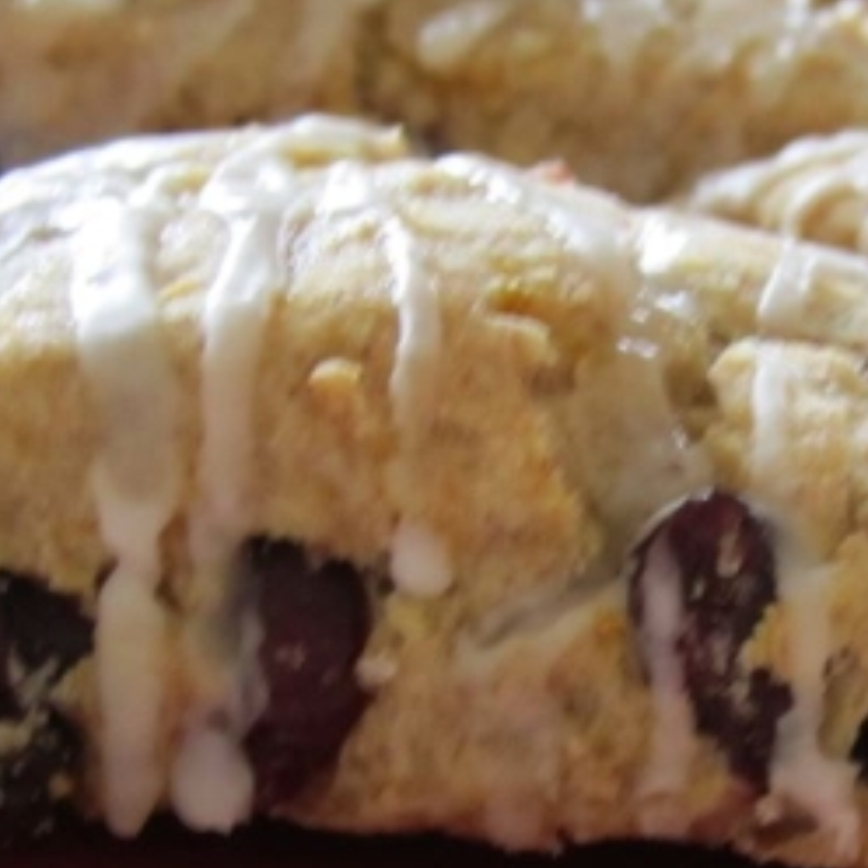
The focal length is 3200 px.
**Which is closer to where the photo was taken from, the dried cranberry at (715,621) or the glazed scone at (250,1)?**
It looks like the dried cranberry is nearer.

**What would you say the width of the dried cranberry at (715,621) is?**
0.8 cm, roughly.

